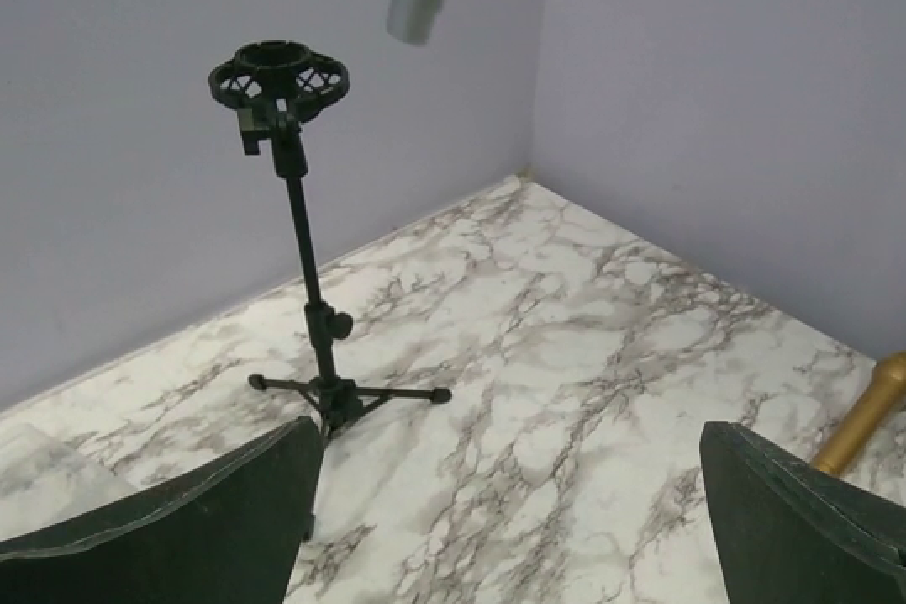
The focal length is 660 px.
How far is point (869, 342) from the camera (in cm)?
83.0
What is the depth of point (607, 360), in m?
0.74
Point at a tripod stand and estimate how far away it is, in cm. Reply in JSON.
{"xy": [278, 84], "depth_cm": 43.5}
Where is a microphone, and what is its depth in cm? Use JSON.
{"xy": [427, 0], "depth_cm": 34.7}
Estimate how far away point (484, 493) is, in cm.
59.1
